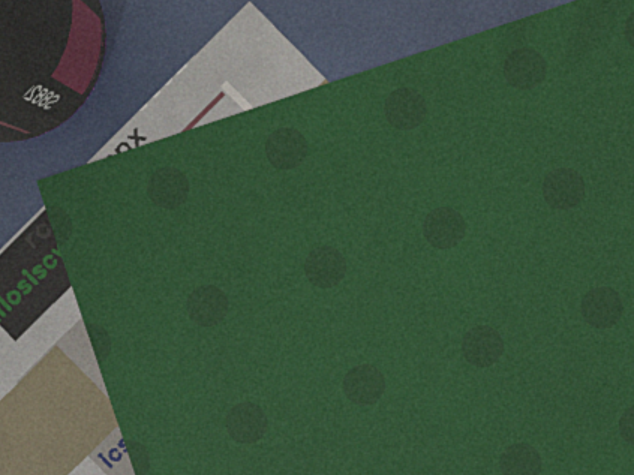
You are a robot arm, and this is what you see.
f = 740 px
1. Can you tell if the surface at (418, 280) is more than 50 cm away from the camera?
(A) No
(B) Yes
(A) No
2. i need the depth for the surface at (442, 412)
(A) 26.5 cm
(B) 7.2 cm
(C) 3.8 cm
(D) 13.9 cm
(A) 26.5 cm
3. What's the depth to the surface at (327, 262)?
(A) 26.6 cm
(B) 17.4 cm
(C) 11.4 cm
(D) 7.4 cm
(A) 26.6 cm
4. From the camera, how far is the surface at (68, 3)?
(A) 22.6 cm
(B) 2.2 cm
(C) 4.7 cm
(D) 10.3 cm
(A) 22.6 cm
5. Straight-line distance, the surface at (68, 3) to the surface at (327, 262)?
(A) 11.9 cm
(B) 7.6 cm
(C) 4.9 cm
(A) 11.9 cm
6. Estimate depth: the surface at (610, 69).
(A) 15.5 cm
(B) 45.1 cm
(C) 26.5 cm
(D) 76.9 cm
(C) 26.5 cm
